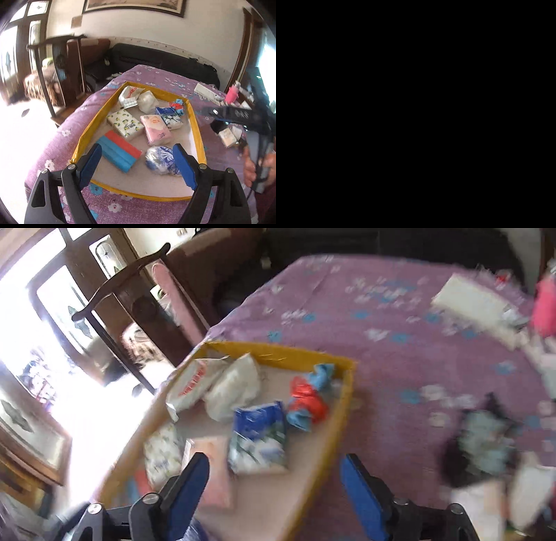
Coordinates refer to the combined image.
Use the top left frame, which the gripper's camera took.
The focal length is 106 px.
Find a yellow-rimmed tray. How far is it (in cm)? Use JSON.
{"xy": [194, 120], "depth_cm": 25.9}
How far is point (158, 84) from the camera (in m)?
0.50
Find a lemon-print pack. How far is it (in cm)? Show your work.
Pixel: (124, 124)
Edge pixels: (114, 112), (138, 135)
Size in the image = √((138 − 114)² + (135 − 112)²) = 33 px
Real size ≈ 7.5 cm
Distance from the camera = focal length × real size / size in the image = 106 × 7.5 / 33 = 24.1 cm
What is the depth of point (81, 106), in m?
0.28
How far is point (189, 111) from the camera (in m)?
0.31
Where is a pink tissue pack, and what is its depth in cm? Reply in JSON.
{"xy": [156, 130], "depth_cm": 22.3}
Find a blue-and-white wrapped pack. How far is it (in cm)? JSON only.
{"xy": [160, 160], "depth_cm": 16.9}
